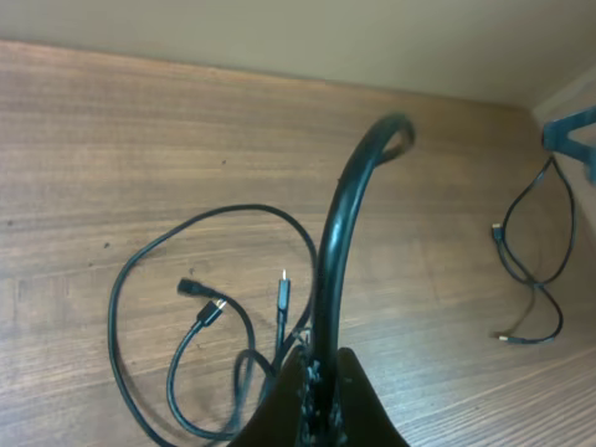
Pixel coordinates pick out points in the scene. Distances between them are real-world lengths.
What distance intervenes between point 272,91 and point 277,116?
45 mm

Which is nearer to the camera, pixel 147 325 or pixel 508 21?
pixel 147 325

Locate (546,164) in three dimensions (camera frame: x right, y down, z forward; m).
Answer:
(0.529, -0.125, 0.815)

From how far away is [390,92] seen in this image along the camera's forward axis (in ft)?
2.314

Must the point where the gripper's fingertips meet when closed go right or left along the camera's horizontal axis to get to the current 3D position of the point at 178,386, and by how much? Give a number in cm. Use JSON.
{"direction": "left", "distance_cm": 11.8}

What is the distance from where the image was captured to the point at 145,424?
0.362 meters

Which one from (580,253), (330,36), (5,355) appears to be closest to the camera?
(5,355)

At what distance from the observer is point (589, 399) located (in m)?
0.581

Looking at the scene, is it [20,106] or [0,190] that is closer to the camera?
[0,190]

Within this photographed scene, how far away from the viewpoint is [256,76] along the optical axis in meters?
0.595

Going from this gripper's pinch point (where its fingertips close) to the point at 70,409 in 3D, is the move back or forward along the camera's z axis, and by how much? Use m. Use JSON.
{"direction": "forward", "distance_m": 0.253}

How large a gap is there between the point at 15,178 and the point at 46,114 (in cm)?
8.3

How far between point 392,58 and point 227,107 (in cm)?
28.8

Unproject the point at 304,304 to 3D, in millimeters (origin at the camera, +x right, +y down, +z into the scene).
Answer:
(9, 95, 469)

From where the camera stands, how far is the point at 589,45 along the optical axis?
0.725 metres

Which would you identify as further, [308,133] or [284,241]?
[308,133]

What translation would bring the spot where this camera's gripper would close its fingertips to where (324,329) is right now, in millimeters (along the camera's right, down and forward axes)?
(1, -9, 0)

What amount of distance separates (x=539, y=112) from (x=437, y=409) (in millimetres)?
740

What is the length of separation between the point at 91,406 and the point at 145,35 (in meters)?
0.417

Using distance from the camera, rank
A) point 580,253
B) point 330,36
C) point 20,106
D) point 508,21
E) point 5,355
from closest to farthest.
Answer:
point 5,355
point 20,106
point 330,36
point 508,21
point 580,253

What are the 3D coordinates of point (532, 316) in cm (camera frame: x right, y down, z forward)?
(37.0, 14.6, 60.8)

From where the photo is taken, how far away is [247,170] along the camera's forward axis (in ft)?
1.702

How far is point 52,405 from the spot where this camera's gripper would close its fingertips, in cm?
34.5

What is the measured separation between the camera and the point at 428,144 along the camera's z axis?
0.686 metres

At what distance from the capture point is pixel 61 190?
16.63 inches

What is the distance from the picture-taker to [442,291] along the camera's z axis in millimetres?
558

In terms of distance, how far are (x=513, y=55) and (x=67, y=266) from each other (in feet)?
2.520
